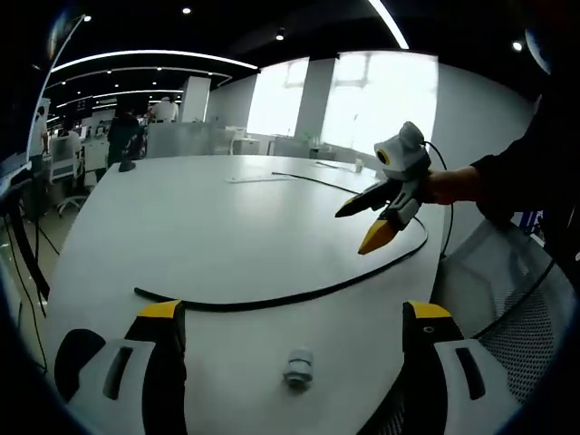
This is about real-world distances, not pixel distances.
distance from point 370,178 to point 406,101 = 1.7 m
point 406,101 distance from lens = 1.9 m
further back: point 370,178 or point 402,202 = point 370,178
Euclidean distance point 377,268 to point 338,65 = 3.6 m
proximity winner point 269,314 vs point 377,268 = point 269,314
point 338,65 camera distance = 2.5 m
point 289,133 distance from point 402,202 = 3.7 m
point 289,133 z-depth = 3.5 m
